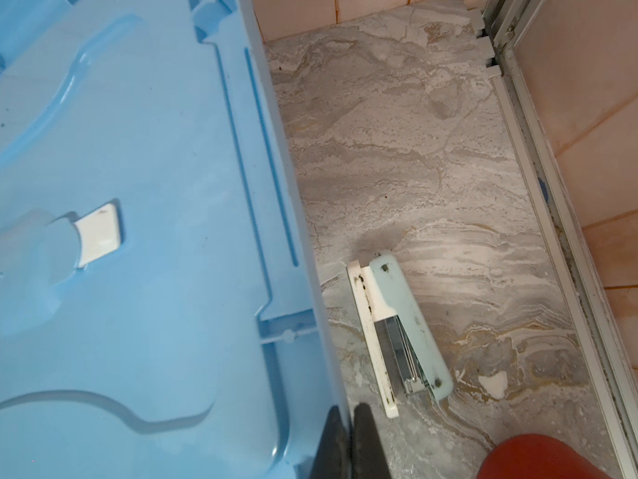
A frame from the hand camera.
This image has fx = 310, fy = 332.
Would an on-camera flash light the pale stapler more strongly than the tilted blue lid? no
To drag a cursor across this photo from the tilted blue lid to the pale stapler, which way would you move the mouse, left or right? right
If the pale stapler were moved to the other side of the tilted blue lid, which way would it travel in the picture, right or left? left
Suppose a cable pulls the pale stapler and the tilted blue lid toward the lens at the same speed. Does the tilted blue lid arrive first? yes
